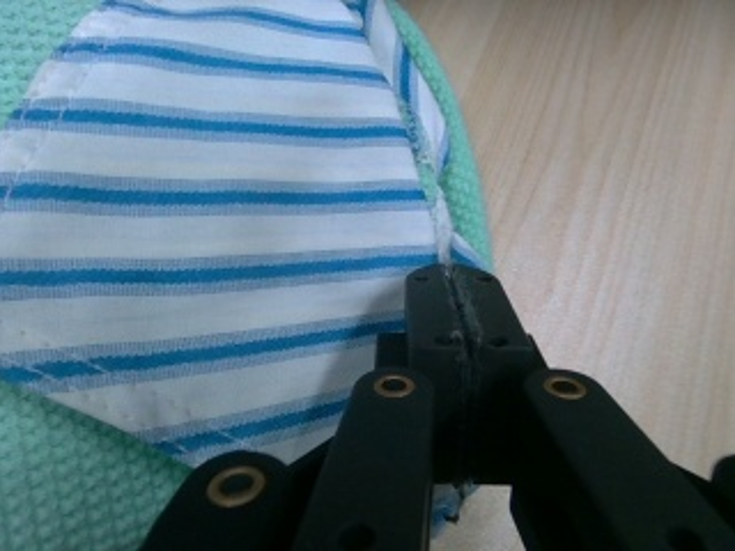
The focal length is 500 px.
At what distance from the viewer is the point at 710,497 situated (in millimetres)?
54

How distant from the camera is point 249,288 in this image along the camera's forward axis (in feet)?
0.33

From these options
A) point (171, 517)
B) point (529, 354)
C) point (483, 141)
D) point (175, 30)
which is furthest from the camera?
point (483, 141)

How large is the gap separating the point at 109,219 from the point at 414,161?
6.5 cm

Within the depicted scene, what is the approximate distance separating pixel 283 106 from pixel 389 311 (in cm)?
5.4

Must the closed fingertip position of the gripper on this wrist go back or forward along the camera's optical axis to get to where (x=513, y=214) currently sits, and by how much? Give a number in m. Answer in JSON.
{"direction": "forward", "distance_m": 0.021}

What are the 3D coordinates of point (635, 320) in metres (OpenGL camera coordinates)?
(0.072, -0.012, -0.128)

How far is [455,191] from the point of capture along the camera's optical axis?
11.8 centimetres

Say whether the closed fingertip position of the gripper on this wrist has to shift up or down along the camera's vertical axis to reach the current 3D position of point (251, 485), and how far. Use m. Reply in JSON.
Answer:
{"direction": "down", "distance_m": 0.017}

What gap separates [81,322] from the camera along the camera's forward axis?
3.70 inches

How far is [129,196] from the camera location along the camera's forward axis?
10.1 cm

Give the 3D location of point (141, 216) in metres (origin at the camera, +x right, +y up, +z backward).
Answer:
(-0.044, 0.011, -0.101)

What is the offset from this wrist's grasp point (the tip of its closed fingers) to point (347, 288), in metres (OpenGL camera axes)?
(-0.022, 0.005, 0.011)

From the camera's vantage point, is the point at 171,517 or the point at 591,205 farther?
the point at 591,205

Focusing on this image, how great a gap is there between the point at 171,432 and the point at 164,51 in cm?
8.2

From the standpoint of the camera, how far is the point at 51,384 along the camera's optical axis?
0.307 feet

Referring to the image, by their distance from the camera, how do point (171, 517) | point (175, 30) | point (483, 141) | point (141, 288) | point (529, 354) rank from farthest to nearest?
1. point (483, 141)
2. point (175, 30)
3. point (141, 288)
4. point (529, 354)
5. point (171, 517)

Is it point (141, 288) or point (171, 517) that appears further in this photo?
point (141, 288)

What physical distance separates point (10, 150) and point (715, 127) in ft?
0.62

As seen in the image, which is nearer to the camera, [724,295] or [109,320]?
[109,320]

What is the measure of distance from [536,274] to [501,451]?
63 millimetres

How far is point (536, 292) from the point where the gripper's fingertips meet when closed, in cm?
3.0

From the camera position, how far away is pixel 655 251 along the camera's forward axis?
13.5 cm

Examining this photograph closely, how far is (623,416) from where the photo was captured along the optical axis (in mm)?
62

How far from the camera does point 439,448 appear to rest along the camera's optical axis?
0.257 feet

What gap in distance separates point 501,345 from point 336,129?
6.6 centimetres

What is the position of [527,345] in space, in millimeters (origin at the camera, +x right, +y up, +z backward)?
(25, -11, -76)
